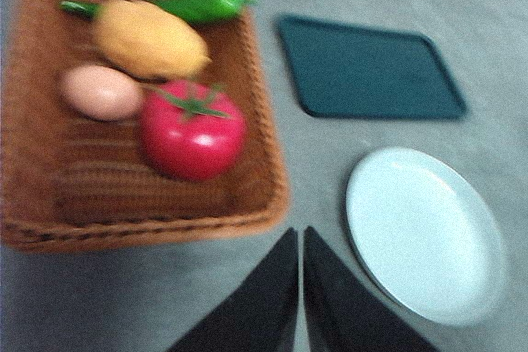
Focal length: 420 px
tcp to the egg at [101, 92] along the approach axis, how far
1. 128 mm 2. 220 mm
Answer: 2. 220 mm
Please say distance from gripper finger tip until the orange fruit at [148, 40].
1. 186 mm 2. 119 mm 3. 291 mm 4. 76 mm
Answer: 3. 291 mm
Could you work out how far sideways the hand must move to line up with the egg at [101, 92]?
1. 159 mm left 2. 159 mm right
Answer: 1. 159 mm left
